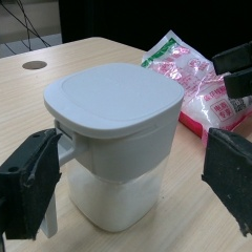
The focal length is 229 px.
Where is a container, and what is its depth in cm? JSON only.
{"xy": [117, 138], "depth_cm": 12.5}
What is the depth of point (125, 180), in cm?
14.5
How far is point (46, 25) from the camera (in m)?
1.728
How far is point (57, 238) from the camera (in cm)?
18.1
